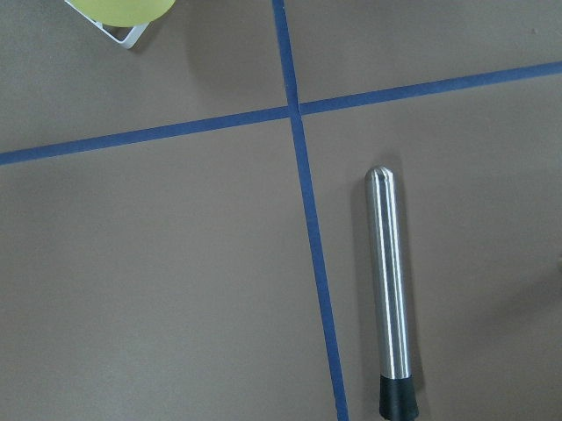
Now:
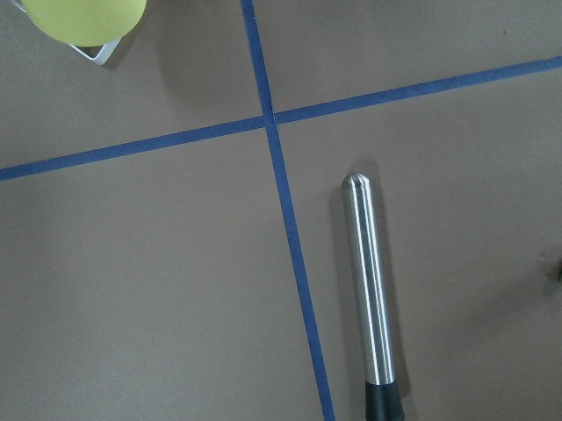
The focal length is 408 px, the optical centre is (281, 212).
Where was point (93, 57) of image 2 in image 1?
[120, 40]
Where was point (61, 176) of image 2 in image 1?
[84, 159]
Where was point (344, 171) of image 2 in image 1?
[367, 164]
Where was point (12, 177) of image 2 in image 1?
[34, 158]
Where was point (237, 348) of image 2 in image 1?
[253, 338]
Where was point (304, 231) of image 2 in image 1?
[324, 223]
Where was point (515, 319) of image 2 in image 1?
[532, 319]
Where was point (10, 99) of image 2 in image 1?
[36, 80]
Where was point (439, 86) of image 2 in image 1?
[465, 82]
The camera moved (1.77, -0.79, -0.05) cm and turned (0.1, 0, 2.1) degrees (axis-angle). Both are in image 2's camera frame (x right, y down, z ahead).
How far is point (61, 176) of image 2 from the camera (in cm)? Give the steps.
Match in image 1: (84, 159)
Lens distortion: small
Corrected for the turn = (84, 159) rotated by (-0.1, 0, -2.1) degrees = (82, 167)
Shift in x = 82 − 61 = 21 px
Pixels from centre = 82 − 281 = -199 px
Depth = (focal length × move right − pixels from centre × move ahead) ÷ shift = (408 × 1.77 − (-199) × (-0.05)) ÷ 21 = (722.16 − 9.95) ÷ 21 = 712.21 ÷ 21 = 33.9 cm
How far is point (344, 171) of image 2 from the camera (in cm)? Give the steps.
Match in image 1: (367, 164)
Lens distortion: small
Corrected for the turn = (367, 164) rotated by (-0.1, 0, -2.1) degrees = (365, 162)
Shift in x = 365 − 344 = 21 px
Pixels from centre = 365 − 281 = 84 px
Depth = (focal length × move right − pixels from centre × move ahead) ÷ shift = (408 × 1.77 − 84 × (-0.05)) ÷ 21 = (722.16 − (-4.2)) ÷ 21 = 726.36 ÷ 21 = 34.6 cm
